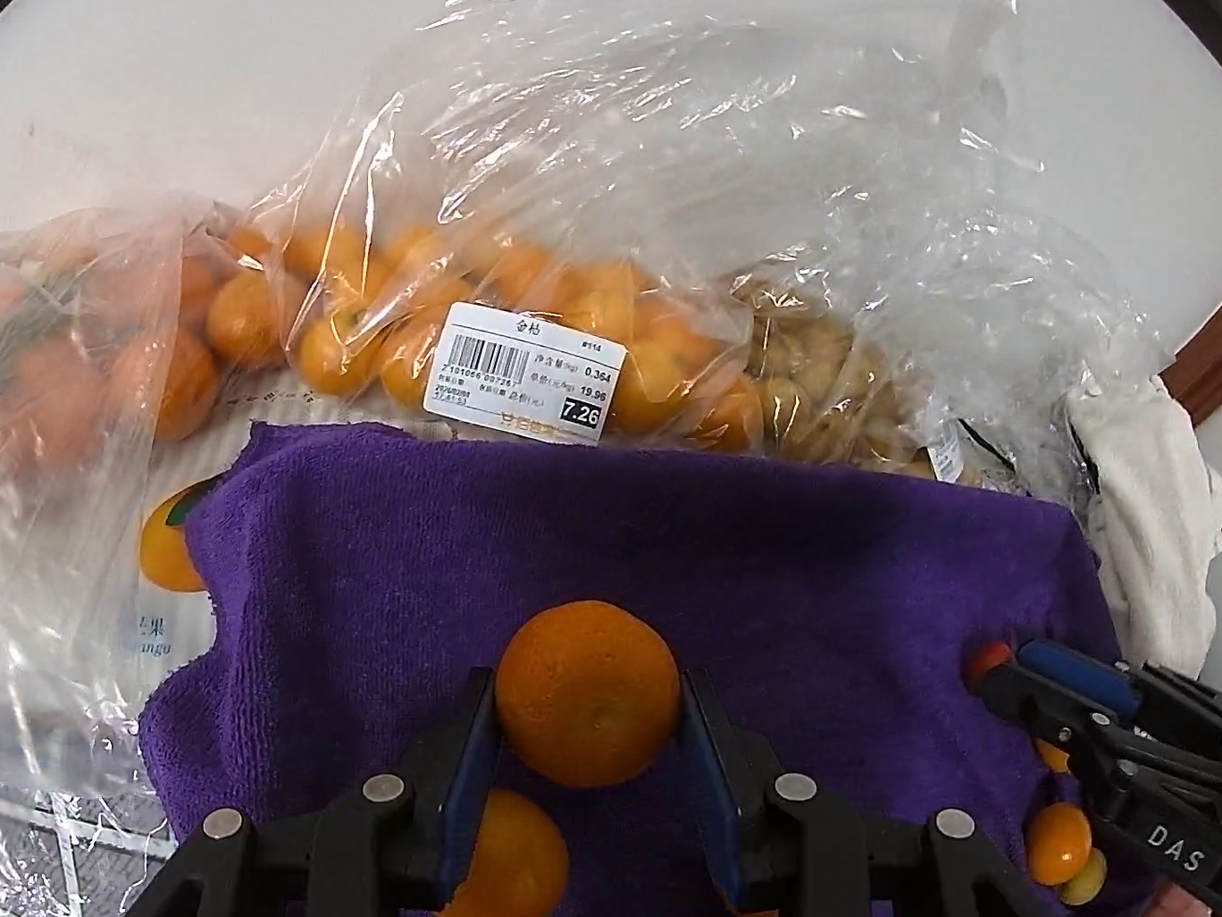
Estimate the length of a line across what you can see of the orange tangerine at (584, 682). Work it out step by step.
Actual size ~ 3.8 cm
Endpoints: (568, 604), (607, 786)
Apparent size = sqrt((607 - 568)**2 + (786 - 604)**2) = 186 px
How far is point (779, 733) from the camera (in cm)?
14.6
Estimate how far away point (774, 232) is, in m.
0.184
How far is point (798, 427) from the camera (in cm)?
19.4
